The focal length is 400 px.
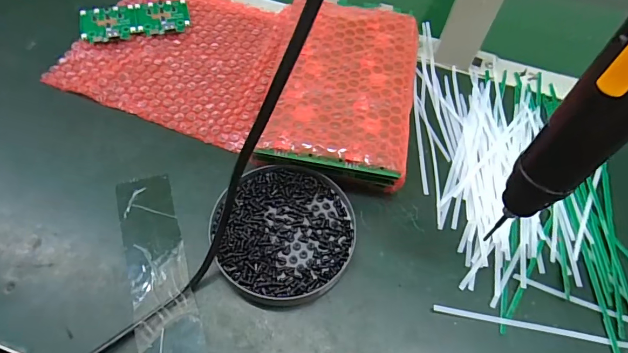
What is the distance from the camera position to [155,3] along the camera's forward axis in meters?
0.465

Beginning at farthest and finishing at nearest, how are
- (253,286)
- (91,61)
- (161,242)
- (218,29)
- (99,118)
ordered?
(218,29)
(91,61)
(99,118)
(161,242)
(253,286)

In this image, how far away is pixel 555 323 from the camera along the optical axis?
305 mm

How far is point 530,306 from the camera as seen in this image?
0.310 meters

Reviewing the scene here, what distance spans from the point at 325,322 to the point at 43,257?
0.223m

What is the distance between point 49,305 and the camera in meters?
0.289

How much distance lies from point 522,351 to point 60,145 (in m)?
0.420

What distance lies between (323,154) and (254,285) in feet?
0.379

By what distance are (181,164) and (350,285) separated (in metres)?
0.184

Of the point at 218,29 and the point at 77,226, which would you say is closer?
the point at 77,226

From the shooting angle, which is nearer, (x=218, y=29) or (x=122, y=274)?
(x=122, y=274)

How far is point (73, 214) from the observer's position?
327 mm

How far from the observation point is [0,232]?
1.032 feet

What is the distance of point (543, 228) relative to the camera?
342mm

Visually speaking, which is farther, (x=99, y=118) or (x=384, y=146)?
(x=99, y=118)

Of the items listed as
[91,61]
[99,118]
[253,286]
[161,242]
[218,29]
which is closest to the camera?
[253,286]

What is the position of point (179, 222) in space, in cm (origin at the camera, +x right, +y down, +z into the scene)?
(-11.2, 3.8, 33.0)

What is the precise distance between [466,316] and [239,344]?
0.558ft

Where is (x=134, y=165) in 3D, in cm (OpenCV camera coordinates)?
(-16.1, -1.0, 35.4)

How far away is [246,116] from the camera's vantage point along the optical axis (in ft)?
1.257

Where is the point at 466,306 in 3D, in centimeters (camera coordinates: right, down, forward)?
(11.7, 10.0, 30.7)

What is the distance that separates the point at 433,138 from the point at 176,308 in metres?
0.274

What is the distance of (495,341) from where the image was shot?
0.296 meters
